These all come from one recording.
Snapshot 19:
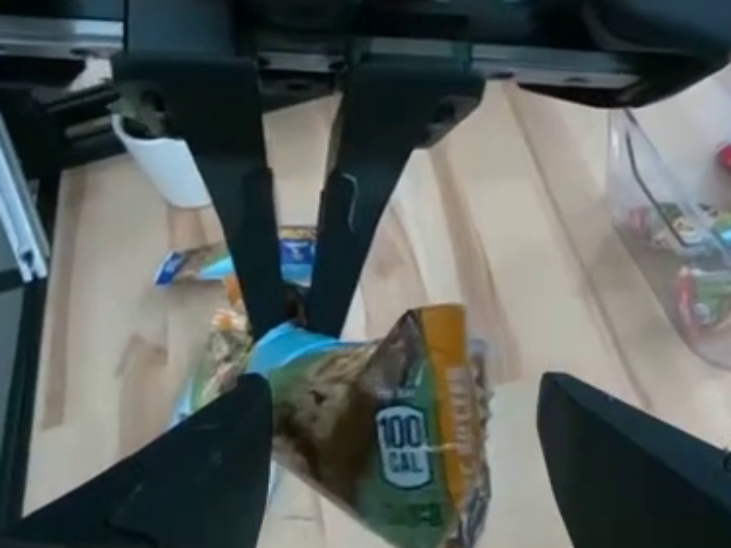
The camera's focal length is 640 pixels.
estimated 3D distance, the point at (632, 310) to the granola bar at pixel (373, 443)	0.32 m.
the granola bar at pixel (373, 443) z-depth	0.10 m.
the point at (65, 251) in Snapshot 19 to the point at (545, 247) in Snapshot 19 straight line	0.36 m.
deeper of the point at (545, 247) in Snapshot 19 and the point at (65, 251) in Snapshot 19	The point at (65, 251) in Snapshot 19.
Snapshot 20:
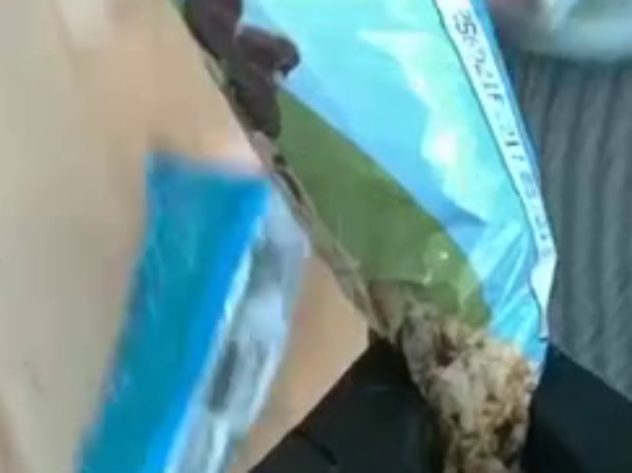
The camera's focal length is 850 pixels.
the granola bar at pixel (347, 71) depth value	0.09 m.
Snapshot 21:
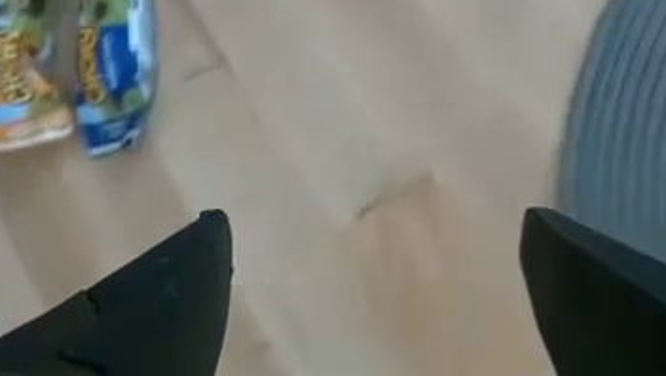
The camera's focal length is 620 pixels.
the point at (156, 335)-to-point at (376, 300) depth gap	0.17 m.
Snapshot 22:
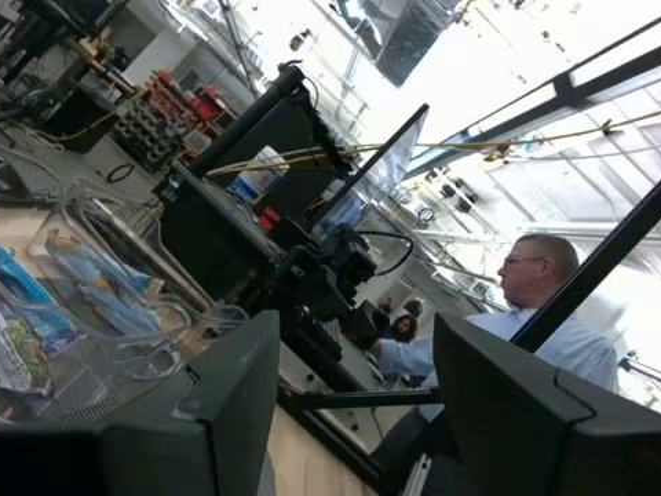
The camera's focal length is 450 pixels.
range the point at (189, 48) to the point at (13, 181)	3.88 m.
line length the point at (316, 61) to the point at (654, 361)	3.81 m.
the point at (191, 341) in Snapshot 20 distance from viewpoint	0.15 m.
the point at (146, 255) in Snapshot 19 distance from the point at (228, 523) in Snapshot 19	0.43 m.
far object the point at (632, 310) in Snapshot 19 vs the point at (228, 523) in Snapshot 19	The point at (632, 310) in Snapshot 19.
